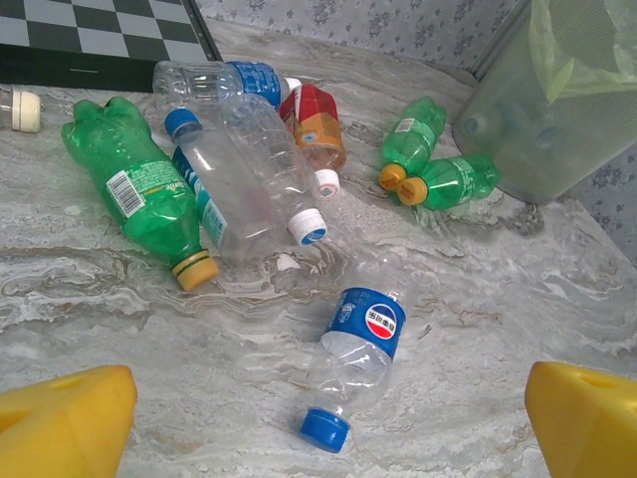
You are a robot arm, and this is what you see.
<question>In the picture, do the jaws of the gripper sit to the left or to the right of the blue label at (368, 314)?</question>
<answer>left</answer>
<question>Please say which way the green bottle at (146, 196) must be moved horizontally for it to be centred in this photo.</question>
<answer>right</answer>
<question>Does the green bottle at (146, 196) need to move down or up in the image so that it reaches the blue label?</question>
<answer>down</answer>
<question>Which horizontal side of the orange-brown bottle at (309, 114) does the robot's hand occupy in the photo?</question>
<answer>right</answer>
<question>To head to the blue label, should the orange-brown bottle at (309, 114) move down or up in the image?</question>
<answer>down</answer>
